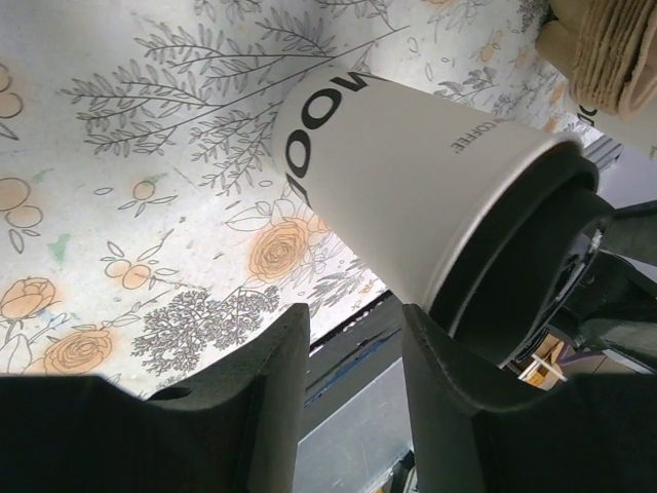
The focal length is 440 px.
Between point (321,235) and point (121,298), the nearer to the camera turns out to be point (121,298).
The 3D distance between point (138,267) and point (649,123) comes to 14.9 in.
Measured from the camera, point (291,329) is 4.5 in away.
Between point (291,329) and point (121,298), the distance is 4.7 in.
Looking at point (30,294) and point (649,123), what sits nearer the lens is point (30,294).
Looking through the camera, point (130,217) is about 7.1 in away.
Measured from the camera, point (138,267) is 7.8 in away.
